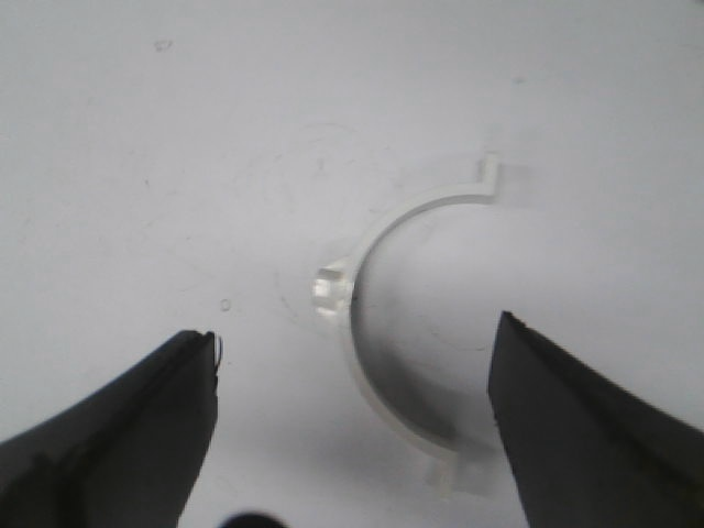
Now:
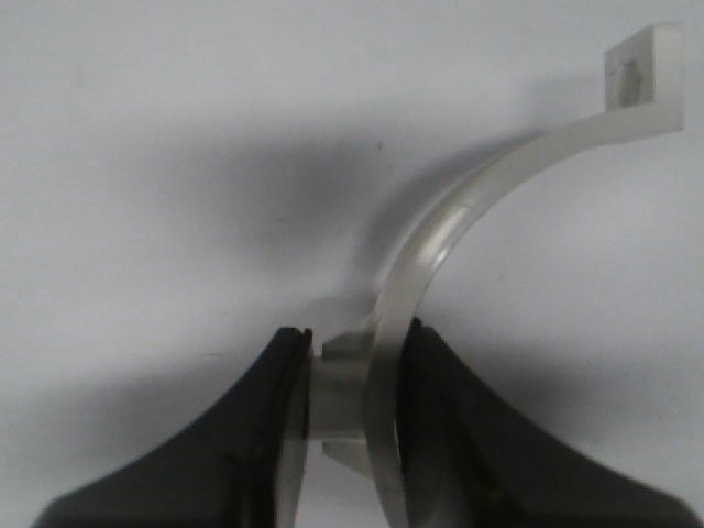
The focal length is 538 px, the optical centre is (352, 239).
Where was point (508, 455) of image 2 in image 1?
on the gripper
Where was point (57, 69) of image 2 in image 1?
out of view
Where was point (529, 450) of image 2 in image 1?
on the gripper
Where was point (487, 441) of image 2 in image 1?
on the gripper
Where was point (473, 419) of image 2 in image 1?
on the gripper
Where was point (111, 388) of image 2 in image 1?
out of view
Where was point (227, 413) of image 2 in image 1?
on the gripper
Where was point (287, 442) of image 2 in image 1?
on the gripper
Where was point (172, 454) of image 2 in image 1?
on the gripper
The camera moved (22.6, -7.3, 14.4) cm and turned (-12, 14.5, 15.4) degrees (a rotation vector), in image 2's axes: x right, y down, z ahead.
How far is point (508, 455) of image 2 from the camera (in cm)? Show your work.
In image 1: it moves with the camera, so can't triangulate
Depth by eye ≈ 7.0 cm
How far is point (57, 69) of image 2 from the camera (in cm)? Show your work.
In image 1: out of view, so can't triangulate
Depth by eye ≈ 13.9 cm
